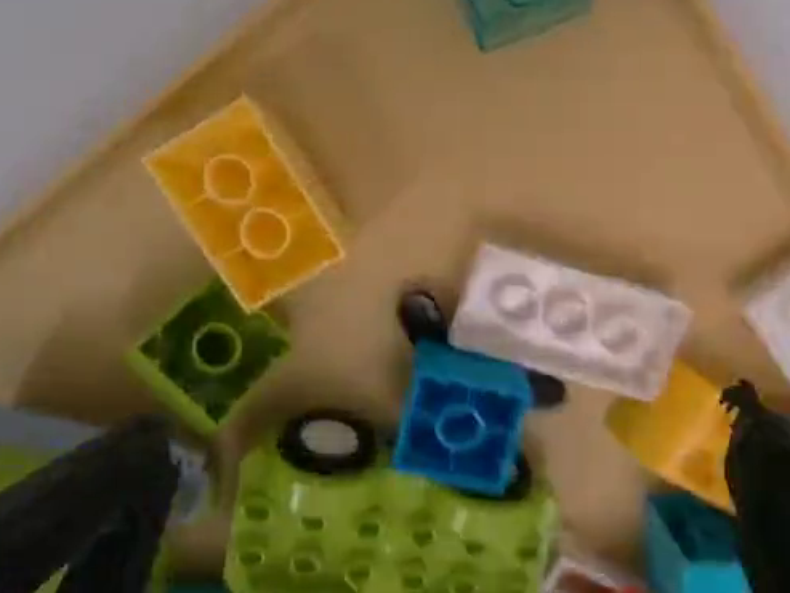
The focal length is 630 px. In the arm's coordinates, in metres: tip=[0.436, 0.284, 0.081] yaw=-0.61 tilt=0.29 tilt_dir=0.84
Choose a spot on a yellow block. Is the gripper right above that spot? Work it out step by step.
Yellow block: pixel (678, 433)
Spot straight below the gripper: (438, 274)
Gap right in the picture ≈ 0.072 m
Gap up in the picture ≈ -0.047 m
Picture right, in the arm's axes = (cos(yaw), sin(yaw)) = (cos(-0.61), sin(-0.61)) = (0.820, -0.573)
Picture up, in the arm's axes = (-sin(yaw), cos(yaw)) = (0.573, 0.820)
Move = gap right * picture right + gap up * picture up = 0.072 * (0.820, -0.573) + (-0.047) * (0.573, 0.820) = (0.032, -0.080) m
Target = tip + move = (0.436, 0.284) + (0.032, -0.080) = (0.468, 0.204) m
Length of the move = sqrt(0.032^2 + (-0.080)^2) = 0.086 m
Lined up (within 0.02 m)? 0.086 >= 0.02, so no
